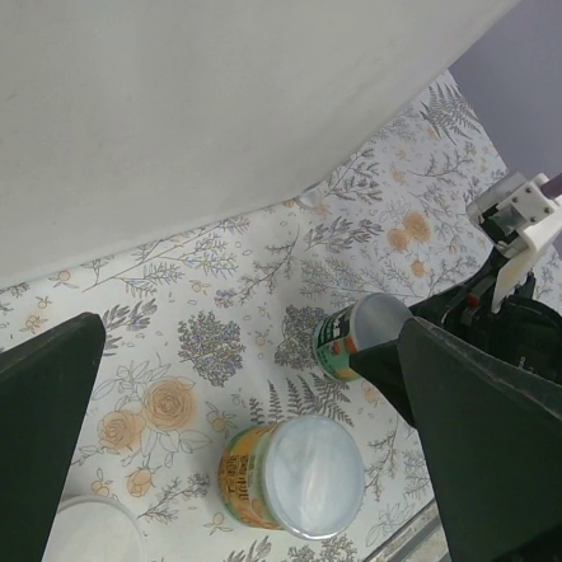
Question: Along the viewing direction, how far away is the small jar at x=293, y=473?
(a) 0.202 m
(b) 0.085 m
(c) 0.131 m
(d) 0.311 m
Answer: (d)

Question: What's the overall length of the small jar at x=293, y=473?
(a) 0.053 m
(b) 0.106 m
(c) 0.027 m
(d) 0.212 m
Answer: (b)

